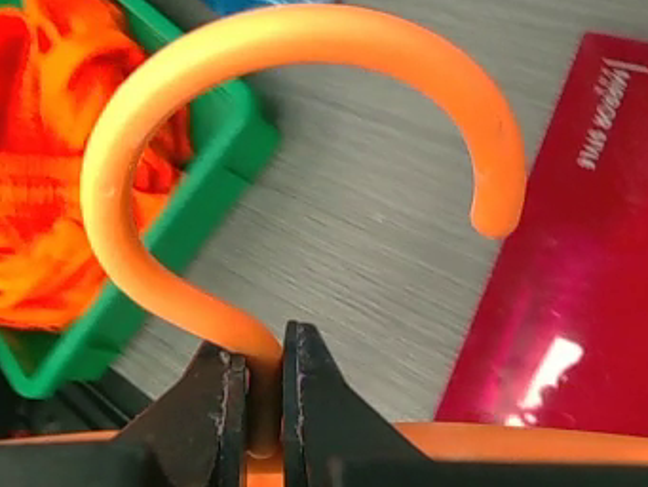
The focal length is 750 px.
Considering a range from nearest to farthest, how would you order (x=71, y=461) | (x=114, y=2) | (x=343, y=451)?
(x=71, y=461) < (x=343, y=451) < (x=114, y=2)

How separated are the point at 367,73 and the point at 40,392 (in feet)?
0.958

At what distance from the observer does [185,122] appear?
0.525 meters

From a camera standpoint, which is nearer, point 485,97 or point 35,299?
point 485,97

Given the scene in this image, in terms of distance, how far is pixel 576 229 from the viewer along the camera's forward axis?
15.11 inches

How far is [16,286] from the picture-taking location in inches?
18.30

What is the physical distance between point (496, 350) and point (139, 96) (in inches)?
12.90

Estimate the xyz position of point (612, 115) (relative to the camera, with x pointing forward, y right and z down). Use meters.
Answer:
(0.388, 0.147, -0.066)

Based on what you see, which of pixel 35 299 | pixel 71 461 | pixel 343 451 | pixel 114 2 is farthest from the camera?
pixel 114 2

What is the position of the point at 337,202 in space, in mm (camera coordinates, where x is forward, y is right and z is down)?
(466, 8, -25)

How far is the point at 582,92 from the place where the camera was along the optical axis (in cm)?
39.6

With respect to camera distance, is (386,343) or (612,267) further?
(386,343)

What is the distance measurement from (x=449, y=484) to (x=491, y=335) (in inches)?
14.40

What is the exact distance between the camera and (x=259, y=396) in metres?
0.118

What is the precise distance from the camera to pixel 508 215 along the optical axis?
4.20 inches

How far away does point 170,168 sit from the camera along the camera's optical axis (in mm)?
490

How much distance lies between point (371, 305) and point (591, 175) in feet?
0.460

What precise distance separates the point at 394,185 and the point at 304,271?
7.6 centimetres

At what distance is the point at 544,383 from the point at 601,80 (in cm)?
15.9

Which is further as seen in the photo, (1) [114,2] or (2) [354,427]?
(1) [114,2]

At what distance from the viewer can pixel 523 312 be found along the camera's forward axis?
0.386 m

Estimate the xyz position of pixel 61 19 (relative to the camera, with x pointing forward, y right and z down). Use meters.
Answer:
(0.536, -0.193, -0.164)

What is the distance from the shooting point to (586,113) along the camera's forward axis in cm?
39.3
